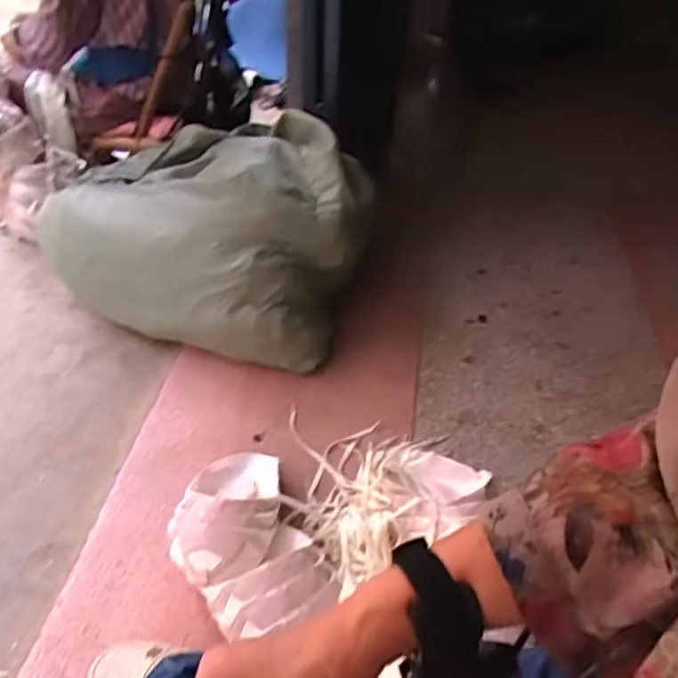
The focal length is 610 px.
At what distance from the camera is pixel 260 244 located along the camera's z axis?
47.81 inches

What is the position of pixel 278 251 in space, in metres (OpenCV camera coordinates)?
(-0.120, -0.175, 1.225)

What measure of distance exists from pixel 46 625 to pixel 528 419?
909 mm

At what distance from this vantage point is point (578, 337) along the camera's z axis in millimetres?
1424

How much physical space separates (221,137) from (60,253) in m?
0.419

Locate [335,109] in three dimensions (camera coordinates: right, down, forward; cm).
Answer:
(-0.6, -46.0, 122.9)

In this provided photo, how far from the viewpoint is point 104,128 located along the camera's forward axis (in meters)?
1.547

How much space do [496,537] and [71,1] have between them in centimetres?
150.2

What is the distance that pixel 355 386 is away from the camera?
1.280 meters

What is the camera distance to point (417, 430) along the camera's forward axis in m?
1.190

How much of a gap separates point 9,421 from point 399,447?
2.538 ft

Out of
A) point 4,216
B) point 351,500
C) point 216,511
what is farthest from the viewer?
point 4,216

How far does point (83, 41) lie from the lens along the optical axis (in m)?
1.453

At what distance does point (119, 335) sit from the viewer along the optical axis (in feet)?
4.535

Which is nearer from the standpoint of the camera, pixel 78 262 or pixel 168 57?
pixel 78 262

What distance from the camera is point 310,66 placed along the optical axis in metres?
1.275

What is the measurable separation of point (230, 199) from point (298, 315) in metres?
0.255

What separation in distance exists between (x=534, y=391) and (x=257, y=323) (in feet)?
1.941

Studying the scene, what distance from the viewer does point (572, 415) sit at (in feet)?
4.070

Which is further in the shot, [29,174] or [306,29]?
[29,174]

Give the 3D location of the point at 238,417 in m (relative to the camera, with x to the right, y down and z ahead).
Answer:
(-0.199, 0.155, 1.205)

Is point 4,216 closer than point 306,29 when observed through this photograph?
No

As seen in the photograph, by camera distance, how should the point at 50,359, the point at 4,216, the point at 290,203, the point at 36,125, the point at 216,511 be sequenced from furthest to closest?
the point at 4,216 > the point at 36,125 > the point at 50,359 > the point at 290,203 > the point at 216,511
